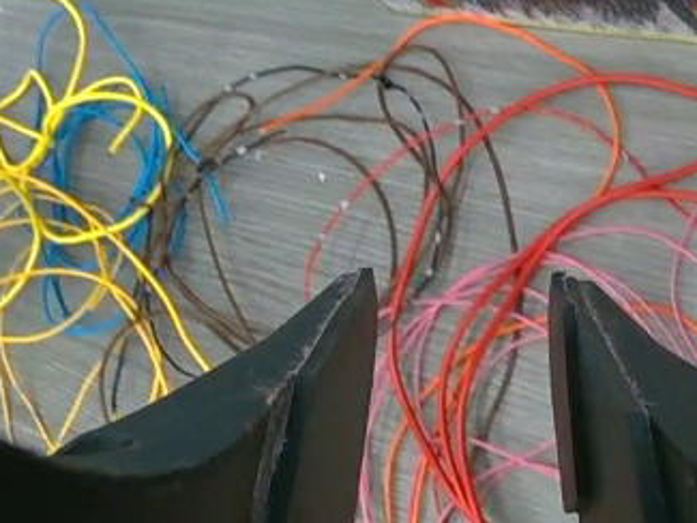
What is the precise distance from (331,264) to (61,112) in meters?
0.165

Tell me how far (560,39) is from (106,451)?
0.267m

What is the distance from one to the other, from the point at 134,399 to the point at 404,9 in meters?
0.198

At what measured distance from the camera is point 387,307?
12.54 inches

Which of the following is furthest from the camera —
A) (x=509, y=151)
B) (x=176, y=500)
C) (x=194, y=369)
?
(x=194, y=369)

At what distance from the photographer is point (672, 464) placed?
0.216ft

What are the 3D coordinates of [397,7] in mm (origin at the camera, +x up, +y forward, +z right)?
(103, 334, 20)

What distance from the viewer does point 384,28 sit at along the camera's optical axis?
1.122ft

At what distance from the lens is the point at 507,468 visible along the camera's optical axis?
0.931 feet

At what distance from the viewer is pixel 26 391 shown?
407mm

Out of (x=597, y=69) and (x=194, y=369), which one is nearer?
(x=597, y=69)

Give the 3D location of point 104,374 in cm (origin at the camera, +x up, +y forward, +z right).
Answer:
(-4.7, 38.5, -10.3)

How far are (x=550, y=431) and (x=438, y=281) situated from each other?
6.7 cm

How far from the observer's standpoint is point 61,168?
1.384ft

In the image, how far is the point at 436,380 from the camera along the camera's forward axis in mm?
300

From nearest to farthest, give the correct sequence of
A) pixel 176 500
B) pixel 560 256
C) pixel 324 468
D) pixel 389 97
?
pixel 176 500
pixel 324 468
pixel 560 256
pixel 389 97

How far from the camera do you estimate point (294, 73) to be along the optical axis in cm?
36.2

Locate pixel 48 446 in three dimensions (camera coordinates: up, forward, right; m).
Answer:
(-0.080, 0.395, -0.128)

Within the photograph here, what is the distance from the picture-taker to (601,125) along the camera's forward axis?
288 mm

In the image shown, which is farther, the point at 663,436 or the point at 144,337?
the point at 144,337

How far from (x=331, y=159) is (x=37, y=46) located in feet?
0.639

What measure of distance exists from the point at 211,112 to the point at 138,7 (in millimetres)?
79

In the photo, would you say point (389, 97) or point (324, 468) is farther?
point (389, 97)
